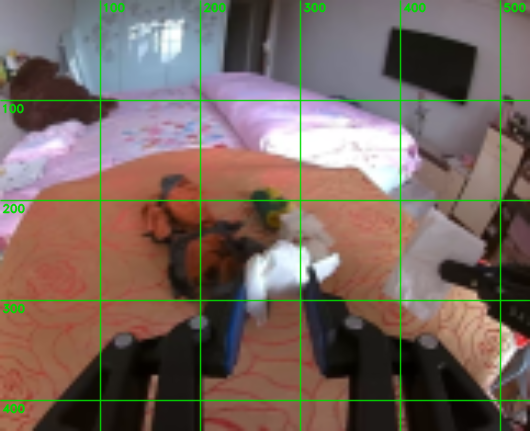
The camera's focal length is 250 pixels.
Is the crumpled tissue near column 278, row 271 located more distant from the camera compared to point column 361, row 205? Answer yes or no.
no
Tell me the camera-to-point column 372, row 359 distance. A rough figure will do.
That's 2 inches.
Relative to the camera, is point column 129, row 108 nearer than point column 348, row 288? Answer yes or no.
no
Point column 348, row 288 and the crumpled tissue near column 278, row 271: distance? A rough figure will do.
I'd say 6 inches.
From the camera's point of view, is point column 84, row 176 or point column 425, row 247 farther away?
Point column 84, row 176 is deeper.
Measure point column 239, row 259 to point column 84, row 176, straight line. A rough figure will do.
Close to 28 inches.
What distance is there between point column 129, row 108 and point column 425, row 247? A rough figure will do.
Around 66 inches.
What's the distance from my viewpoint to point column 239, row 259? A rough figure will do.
Approximately 7 inches.
